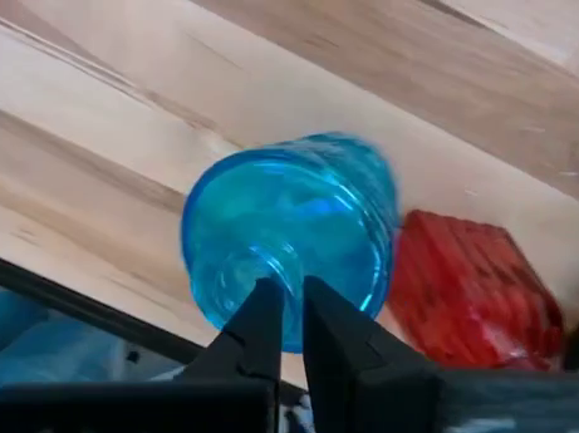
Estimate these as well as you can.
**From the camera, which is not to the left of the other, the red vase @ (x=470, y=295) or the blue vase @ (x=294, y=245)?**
the red vase

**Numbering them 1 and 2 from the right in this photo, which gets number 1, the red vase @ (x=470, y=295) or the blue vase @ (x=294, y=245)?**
the red vase

